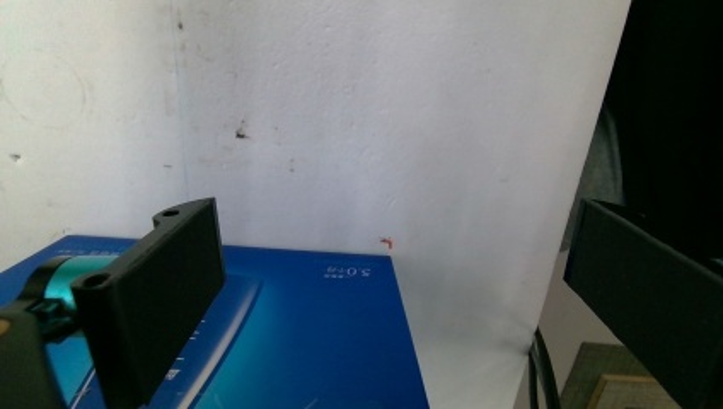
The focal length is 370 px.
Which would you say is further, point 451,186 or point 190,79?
point 451,186

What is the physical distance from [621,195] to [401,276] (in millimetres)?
255

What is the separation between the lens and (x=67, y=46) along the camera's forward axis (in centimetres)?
23.2

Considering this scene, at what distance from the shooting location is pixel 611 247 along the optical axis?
0.084 meters

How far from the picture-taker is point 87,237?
27.2cm

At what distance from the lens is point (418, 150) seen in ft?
0.882

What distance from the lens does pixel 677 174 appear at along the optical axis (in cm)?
33.9

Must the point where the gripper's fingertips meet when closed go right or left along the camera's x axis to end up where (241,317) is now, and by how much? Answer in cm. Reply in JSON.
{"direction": "left", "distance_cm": 7.7}

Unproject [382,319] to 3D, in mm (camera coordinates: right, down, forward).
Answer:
(12, 67, 217)

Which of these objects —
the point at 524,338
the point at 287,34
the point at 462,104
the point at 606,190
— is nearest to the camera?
the point at 287,34

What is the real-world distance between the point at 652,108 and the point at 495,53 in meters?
0.190

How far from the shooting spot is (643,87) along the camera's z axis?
1.081 ft

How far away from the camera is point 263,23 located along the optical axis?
9.25 inches

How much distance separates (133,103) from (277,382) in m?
0.203

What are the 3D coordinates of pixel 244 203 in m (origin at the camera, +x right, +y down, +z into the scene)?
(-0.087, -0.001, 0.274)

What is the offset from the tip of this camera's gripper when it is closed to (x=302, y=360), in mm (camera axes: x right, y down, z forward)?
(-39, 69, 69)

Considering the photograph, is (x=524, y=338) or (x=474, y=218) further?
(x=524, y=338)

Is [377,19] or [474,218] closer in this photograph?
[377,19]

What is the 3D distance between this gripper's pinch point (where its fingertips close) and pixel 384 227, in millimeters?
174

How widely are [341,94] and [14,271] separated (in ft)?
0.759

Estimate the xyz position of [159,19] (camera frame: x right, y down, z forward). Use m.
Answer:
(-0.127, -0.116, 0.230)

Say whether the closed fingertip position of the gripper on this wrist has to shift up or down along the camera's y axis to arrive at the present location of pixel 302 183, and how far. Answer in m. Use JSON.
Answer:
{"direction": "up", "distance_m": 0.023}

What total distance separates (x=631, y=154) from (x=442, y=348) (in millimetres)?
260

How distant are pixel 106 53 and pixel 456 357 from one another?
1.169 feet

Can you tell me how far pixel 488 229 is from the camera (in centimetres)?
29.4

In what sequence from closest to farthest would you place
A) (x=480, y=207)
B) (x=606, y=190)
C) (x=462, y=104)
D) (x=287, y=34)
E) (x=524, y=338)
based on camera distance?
(x=287, y=34) < (x=462, y=104) < (x=480, y=207) < (x=524, y=338) < (x=606, y=190)

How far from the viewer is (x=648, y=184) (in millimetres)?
356
